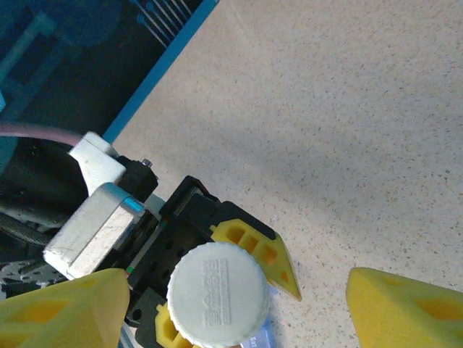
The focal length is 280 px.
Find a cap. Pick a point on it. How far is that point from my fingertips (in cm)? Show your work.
Where the fingertips would meet: at (236, 282), depth ≈ 9.3 cm
Cap: at (216, 293), depth ≈ 11.4 cm
Forward = object depth - fingertip depth = 11.4 - 9.3 = 2.1 cm
Right of the fingertips ≈ -0.8 cm
Down from the fingertips ≈ 1.3 cm
Distance = sqrt(forward^2 + right^2 + down^2) = sqrt(2.1^2 + (-0.8)^2 + 1.3^2) = 2.6 cm
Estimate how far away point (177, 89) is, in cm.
63.9
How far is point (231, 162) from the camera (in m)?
0.49
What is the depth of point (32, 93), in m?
0.59
